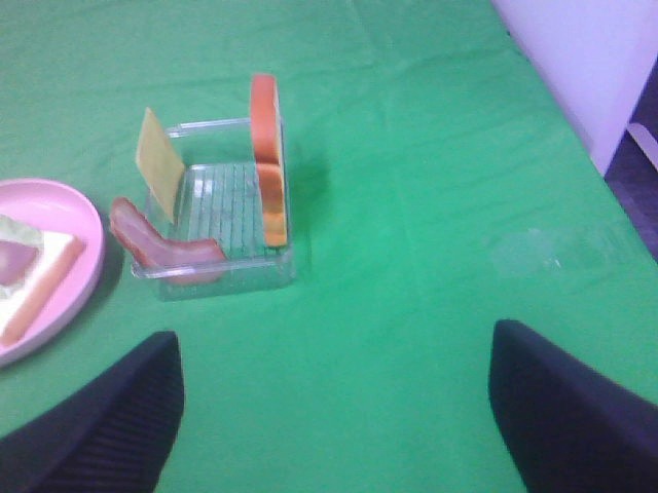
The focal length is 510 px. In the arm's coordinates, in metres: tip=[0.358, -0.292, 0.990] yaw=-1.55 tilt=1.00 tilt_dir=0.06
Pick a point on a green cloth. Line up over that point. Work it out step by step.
Green cloth: at (453, 207)
Going straight down, the gripper lands: below the image
Error right in the image ≈ 0.114 m
Error up in the image ≈ 0.272 m
Image right, in the arm's axes = (cos(yaw), sin(yaw)) = (cos(-1.55), sin(-1.55)) = (0.021, -1.000)
Image up, in the arm's axes = (-sin(yaw), cos(yaw)) = (1.000, 0.021)
Move = error right * image right + error up * image up = 0.114 * (0.021, -1.000) + 0.272 * (1.000, 0.021) = (0.274, -0.108) m
Target = tip + move = (0.358, -0.292) + (0.274, -0.108) = (0.632, -0.400) m
Distance to move = sqrt(0.274^2 + (-0.108)^2) = 0.295 m
Lined up before moving (within 0.02 m)? 0.295 >= 0.02, so no
